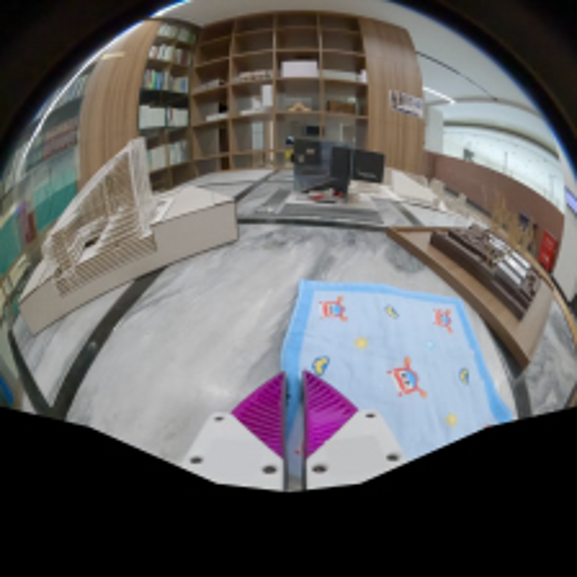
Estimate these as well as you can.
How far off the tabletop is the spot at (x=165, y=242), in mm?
48
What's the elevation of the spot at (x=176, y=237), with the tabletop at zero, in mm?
49
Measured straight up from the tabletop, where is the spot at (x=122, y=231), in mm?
98
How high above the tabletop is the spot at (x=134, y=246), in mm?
63
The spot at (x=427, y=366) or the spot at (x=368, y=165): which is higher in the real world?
spot at (x=368, y=165)
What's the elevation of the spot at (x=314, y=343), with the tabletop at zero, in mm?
0
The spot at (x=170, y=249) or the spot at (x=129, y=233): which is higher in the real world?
spot at (x=129, y=233)
